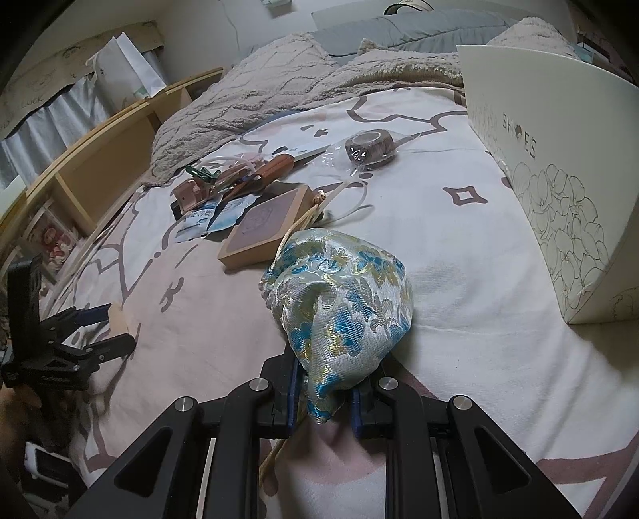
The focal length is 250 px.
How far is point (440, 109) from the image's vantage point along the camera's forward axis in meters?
0.28

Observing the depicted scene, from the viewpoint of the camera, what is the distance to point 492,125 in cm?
16.1

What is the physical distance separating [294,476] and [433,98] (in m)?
0.47

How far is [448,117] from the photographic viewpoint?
260 millimetres

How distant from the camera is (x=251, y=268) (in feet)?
0.59

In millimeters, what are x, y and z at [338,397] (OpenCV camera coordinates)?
(6, 43, 79)

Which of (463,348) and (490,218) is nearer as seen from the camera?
(463,348)

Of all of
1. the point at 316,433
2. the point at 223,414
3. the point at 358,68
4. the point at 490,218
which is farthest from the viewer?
the point at 358,68

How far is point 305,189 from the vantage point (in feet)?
0.59

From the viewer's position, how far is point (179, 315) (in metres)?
0.17

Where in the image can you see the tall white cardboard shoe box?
(559,192)

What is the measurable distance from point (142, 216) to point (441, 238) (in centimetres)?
50.8

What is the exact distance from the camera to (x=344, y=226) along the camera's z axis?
0.17 metres

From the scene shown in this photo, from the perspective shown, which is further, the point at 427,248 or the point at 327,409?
the point at 427,248

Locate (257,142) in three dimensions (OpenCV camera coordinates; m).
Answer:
(-0.126, -0.258, 0.421)

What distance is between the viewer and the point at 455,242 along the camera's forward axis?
0.13 m

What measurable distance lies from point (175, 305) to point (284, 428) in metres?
0.17

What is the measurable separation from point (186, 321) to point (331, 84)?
0.54 metres
